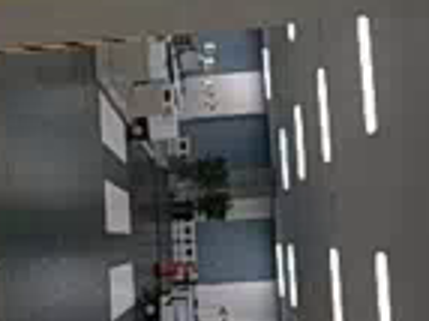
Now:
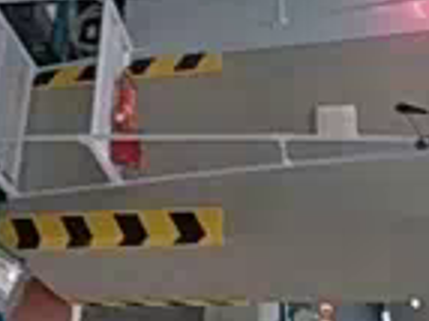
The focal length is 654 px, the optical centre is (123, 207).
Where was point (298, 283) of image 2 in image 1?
[184, 15]
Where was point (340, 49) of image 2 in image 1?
out of view
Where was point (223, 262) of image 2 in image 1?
out of view
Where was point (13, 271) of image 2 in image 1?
out of view
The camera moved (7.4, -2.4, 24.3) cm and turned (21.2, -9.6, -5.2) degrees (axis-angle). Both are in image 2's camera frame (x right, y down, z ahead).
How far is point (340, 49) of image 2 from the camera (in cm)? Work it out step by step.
In image 1: out of view, so can't triangulate
Estimated depth ≈ 220.7 cm
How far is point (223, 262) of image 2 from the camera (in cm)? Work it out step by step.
In image 1: out of view, so can't triangulate
Estimated depth ≈ 227.7 cm
